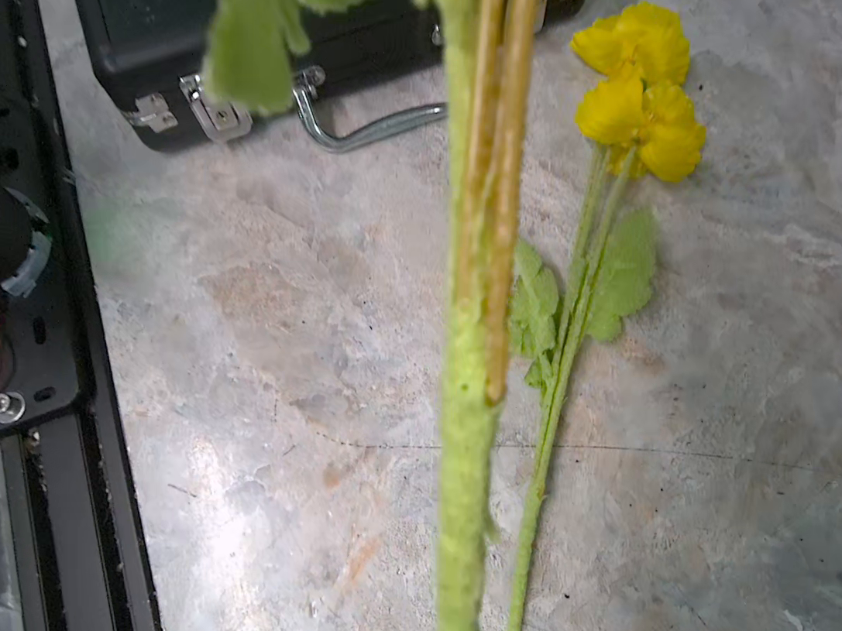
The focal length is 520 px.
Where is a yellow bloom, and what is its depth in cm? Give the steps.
Position in the image: (632, 42)
Edges: (582, 30), (688, 51)
Size in the image = sqrt((688 - 582)^2 + (51 - 30)^2) = 108 px
Actual size ≈ 6.6 cm
Depth = focal length * actual size / size in the image = 520 * 6.6 / 108 = 31.8 cm
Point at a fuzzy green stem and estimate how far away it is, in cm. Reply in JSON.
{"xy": [585, 265], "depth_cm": 28.7}
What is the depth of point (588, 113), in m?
0.301
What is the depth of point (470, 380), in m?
0.068
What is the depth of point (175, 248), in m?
0.306
